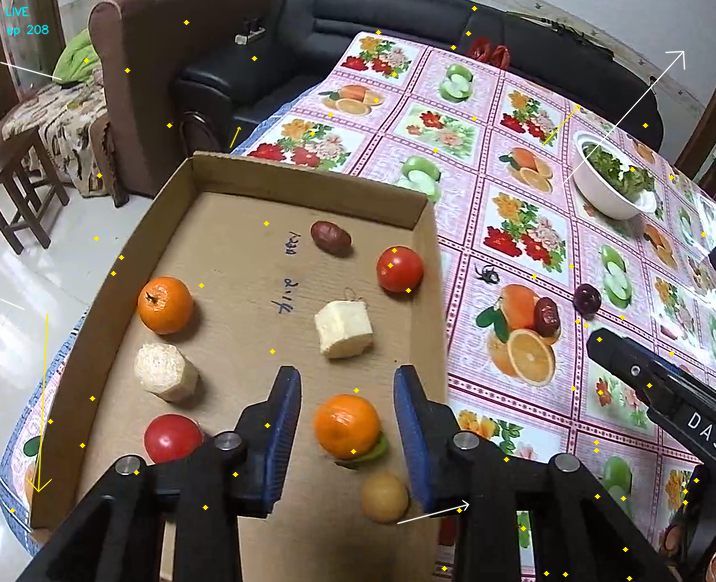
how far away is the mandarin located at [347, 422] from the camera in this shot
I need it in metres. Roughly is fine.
About 0.16 m from the camera.
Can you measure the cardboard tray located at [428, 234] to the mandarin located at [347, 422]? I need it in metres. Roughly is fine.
roughly 0.15 m
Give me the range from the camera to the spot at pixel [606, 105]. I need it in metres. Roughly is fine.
Roughly 1.04 m.
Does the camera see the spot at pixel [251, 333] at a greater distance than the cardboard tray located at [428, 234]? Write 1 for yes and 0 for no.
0
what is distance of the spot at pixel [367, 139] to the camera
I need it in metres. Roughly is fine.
The spot at pixel [367, 139] sits about 0.35 m away.
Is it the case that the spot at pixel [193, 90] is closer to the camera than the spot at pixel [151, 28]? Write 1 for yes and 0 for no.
0
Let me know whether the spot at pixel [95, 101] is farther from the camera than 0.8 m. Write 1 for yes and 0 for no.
1
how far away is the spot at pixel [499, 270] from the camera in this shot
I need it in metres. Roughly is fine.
Depth: 0.28 m.
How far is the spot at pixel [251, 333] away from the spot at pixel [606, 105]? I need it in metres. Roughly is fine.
Roughly 1.64 m in a straight line.
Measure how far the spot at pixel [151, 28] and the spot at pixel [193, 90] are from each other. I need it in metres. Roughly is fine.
Around 0.31 m.
